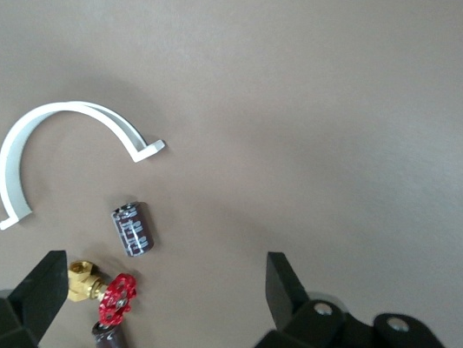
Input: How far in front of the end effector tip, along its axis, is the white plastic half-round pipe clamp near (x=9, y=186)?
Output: 18.7 cm
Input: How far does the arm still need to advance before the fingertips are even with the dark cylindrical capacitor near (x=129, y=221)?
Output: 16.0 cm
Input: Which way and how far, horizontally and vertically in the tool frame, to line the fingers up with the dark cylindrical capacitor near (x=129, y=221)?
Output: 4.6 cm left, then 2.8 cm down
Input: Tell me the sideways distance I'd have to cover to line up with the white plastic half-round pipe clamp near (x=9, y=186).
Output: 17.6 cm left
